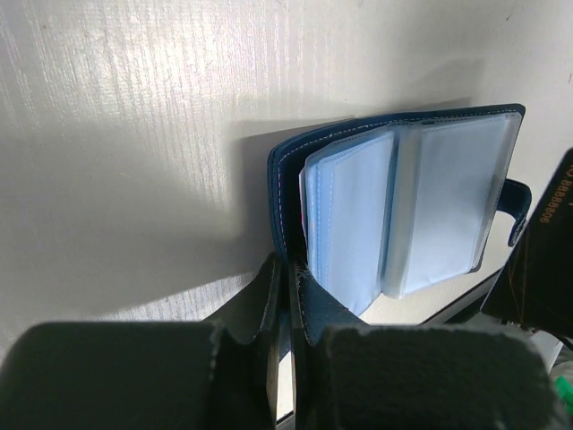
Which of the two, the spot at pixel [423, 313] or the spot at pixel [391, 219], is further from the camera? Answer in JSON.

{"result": "spot at pixel [423, 313]"}

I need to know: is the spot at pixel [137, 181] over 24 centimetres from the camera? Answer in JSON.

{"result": false}

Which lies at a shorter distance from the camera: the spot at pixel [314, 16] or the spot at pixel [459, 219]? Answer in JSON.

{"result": "spot at pixel [314, 16]"}

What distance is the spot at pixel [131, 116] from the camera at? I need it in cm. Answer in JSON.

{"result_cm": 9.5}

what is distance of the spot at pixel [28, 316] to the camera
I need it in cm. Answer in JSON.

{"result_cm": 9.9}

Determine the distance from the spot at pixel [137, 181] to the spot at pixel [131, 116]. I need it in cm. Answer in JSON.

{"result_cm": 1.9}

